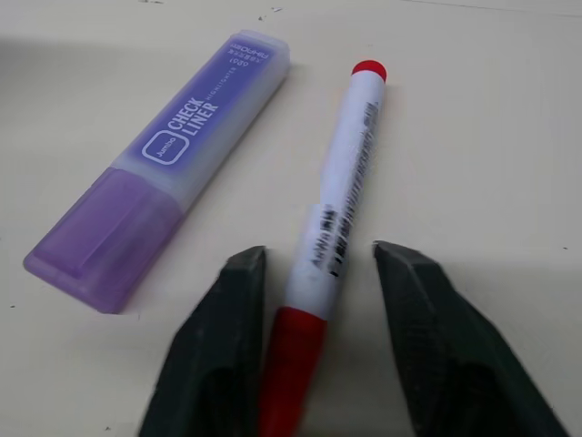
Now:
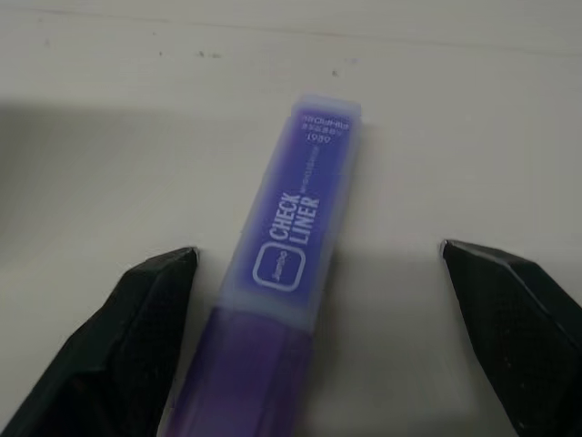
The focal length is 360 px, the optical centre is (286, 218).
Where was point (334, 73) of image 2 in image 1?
[258, 19]
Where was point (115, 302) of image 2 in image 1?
on the gripper
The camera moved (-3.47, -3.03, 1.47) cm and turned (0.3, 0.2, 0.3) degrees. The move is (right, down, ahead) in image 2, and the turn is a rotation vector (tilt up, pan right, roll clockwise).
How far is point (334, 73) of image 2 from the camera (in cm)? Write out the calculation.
Match in image 1: (258, 19)
Lens distortion: small
Corrected for the turn = (258, 19) rotated by (-0.3, -0.2, -0.3) degrees = (256, 22)
Disparity in x = 256 − 334 = -78 px
Pixels from centre = 256 − 286 = -30 px
Depth = (focal length × move right − pixels from centre × move ahead) ÷ disparity = (360 × (-3.47) − (-30) × 1.47) ÷ (-78) = (-1249.2 − (-44.1)) ÷ (-78) = -1205.1 ÷ (-78) = 15.4 cm
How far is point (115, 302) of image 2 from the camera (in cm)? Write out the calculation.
Match in image 1: it moves with the camera, so can't triangulate
Depth ≈ 6.7 cm
